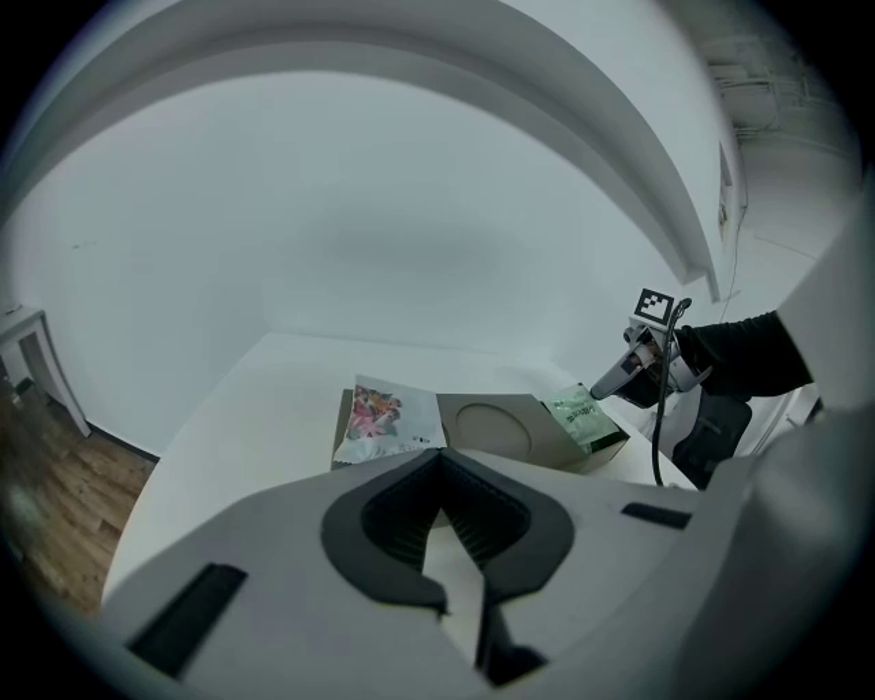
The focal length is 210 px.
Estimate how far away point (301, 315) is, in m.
0.39
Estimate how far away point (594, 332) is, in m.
0.66
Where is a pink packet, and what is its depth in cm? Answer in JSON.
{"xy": [386, 419], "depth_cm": 16.1}
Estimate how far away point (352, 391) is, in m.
0.20
